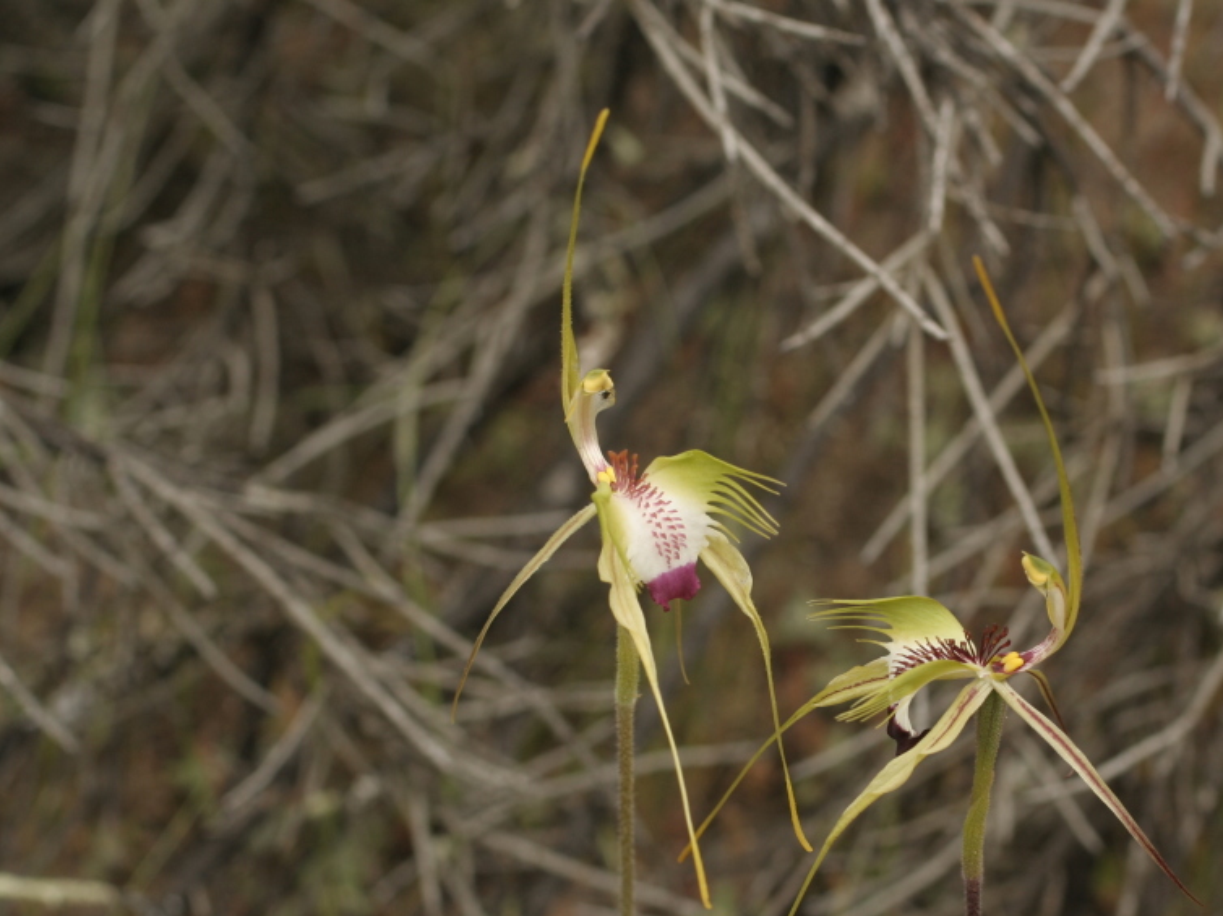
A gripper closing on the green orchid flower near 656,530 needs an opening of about 1.5 in.
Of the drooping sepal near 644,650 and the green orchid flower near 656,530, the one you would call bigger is the green orchid flower.
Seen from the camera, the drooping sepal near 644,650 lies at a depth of 9.6 in.
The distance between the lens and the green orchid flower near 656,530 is 10.4 in.
